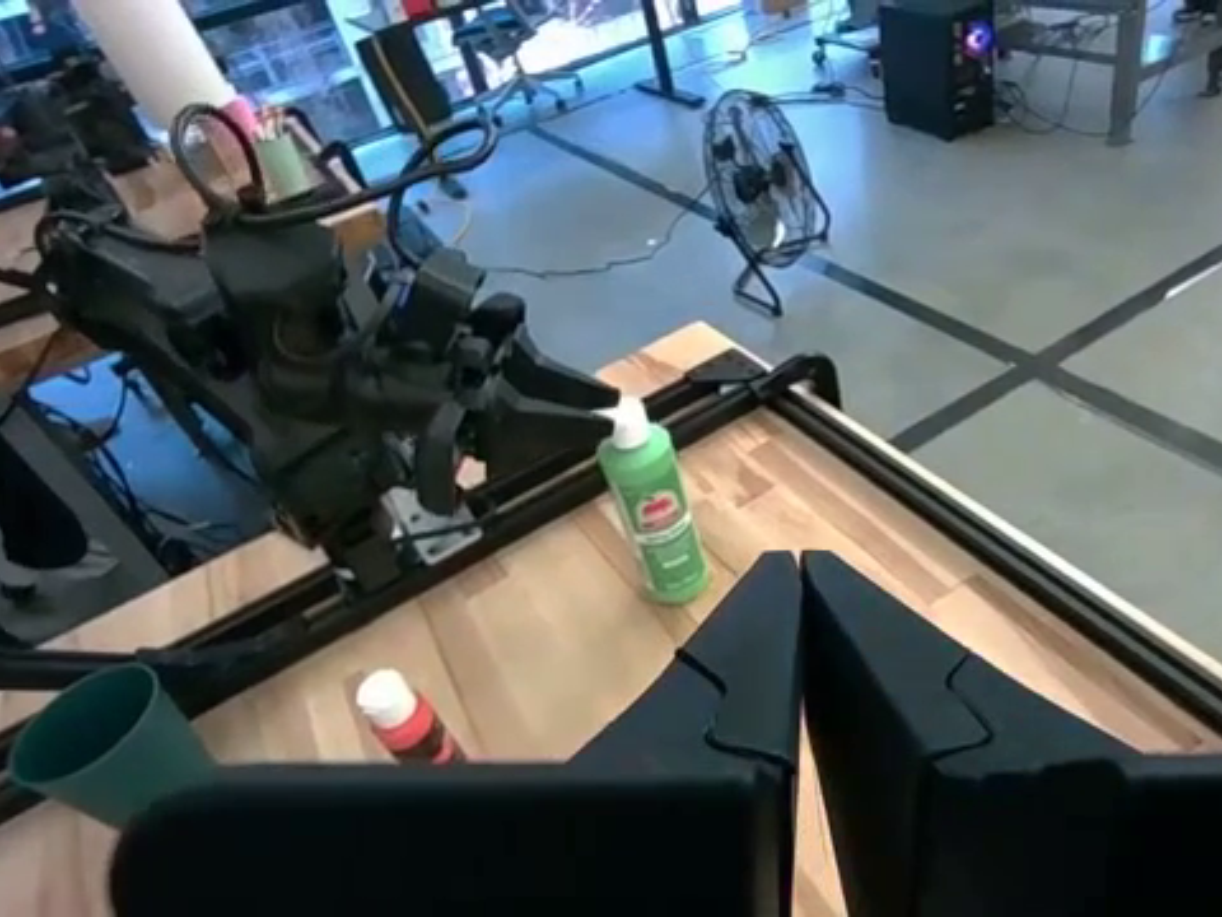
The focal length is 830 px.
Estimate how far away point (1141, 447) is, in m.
1.87
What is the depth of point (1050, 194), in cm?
292.3
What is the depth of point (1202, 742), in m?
0.46
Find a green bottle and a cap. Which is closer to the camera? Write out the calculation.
Green bottle: at (632, 454), depth ≈ 53.1 cm
Cap: at (385, 696), depth ≈ 47.2 cm
Depths: 47.2 < 53.1
Answer: cap
